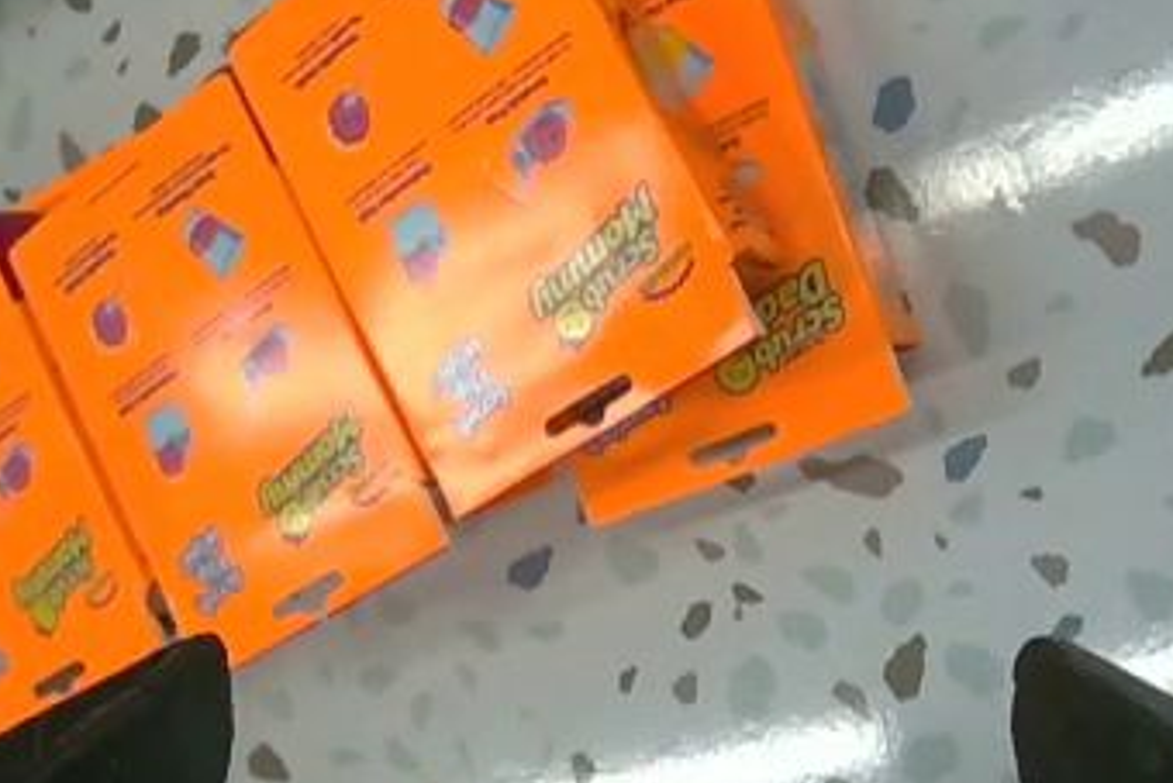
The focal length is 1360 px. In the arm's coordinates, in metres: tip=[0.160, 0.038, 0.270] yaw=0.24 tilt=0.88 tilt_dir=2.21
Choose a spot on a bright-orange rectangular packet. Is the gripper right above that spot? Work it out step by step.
Bright-orange rectangular packet: at (232, 405)
Where the gripper would land: (1027, 496)
Gap right in the image ≈ -0.211 m
Gap up in the image ≈ 0.026 m
Image right, in the arm's axes = (cos(yaw), sin(yaw)) = (cos(0.24), sin(0.24)) = (0.971, 0.238)
Image up, in the arm's axes = (-sin(yaw), cos(yaw)) = (-0.238, 0.971)
Move = gap right · image right + gap up · image up = -0.211 · (0.971, 0.238) + 0.026 · (-0.238, 0.971) = (-0.211, -0.025) m
Goal = tip + move = (0.160, 0.038) + (-0.211, -0.025) = (-0.051, 0.013) m
Distance to move = √((-0.211)² + (-0.025)²) = 0.212 m
Lined up (within 0.02 m)? 0.212 ≥ 0.02, so no
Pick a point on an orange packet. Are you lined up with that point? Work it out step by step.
Orange packet: at (522, 239)
Where the gripper would land: (1027, 496)
Gap right in the image ≈ -0.115 m
Gap up in the image ≈ 0.069 m
Image right, in the arm's axes = (cos(yaw), sin(yaw)) = (cos(0.24), sin(0.24)) = (0.971, 0.238)
Image up, in the arm's axes = (-sin(yaw), cos(yaw)) = (-0.238, 0.971)
Move = gap right · image right + gap up · image up = -0.115 · (0.971, 0.238) + 0.069 · (-0.238, 0.971) = (-0.128, 0.040) m
Goal = tip + move = (0.160, 0.038) + (-0.128, 0.040) = (0.032, 0.078) m
Distance to move = √((-0.128)² + 0.040²) = 0.134 m
Lined up (within 0.02 m)? 0.134 ≥ 0.02, so no
